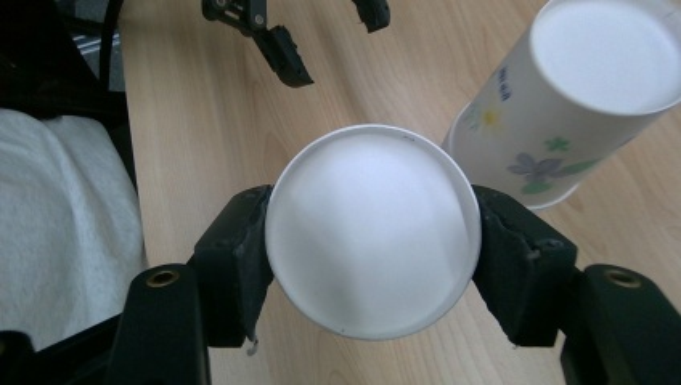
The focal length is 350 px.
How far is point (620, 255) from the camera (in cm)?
26.5
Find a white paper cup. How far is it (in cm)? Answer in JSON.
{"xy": [582, 84], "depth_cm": 11.9}
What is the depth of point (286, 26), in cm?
35.3
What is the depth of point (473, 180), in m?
0.18
